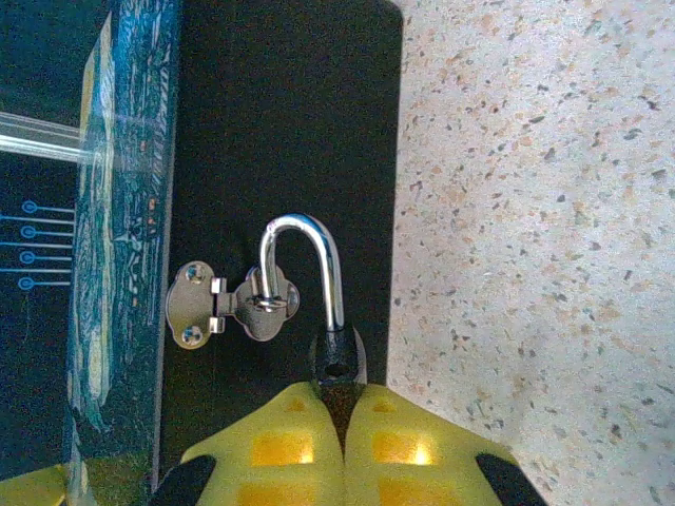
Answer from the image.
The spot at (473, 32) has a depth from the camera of 5.4 inches.
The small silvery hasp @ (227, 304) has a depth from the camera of 4.5 inches.
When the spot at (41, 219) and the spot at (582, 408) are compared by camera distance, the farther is the spot at (41, 219).
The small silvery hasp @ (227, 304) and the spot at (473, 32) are 4.7 inches apart.
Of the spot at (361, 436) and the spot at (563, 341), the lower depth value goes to the spot at (361, 436).
